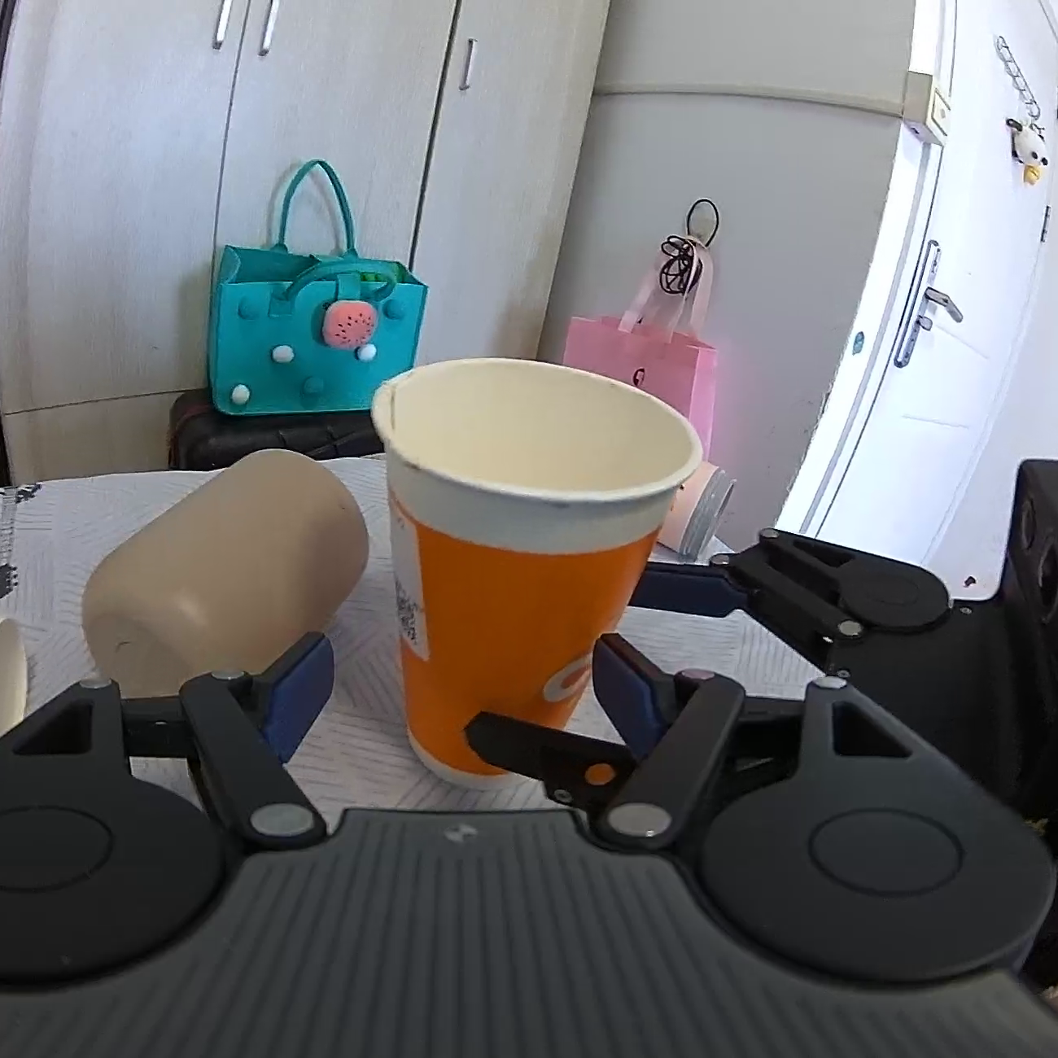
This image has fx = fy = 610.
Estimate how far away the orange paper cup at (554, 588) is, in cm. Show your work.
True size ≈ 11.1 cm
Endpoints: (529, 361), (569, 718)
Size in pixels = sqrt((569 - 529)^2 + (718 - 361)^2) = 359 px
Distance from the camera = focal length * true size / size in pixels = 610 * 11.1 / 359 = 18.9 cm
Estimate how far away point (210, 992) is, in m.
0.034
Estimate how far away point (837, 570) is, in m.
0.176
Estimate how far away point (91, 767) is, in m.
0.061
